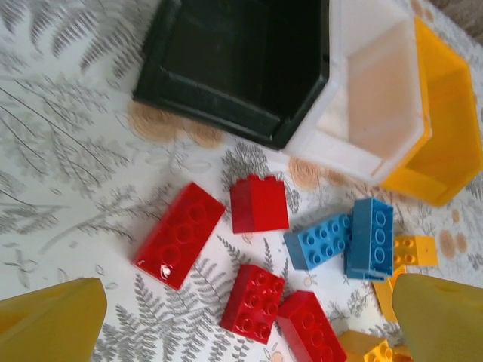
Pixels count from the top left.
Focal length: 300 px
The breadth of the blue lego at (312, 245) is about 30 millimetres.
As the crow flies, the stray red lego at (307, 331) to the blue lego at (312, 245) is 65 millimetres.
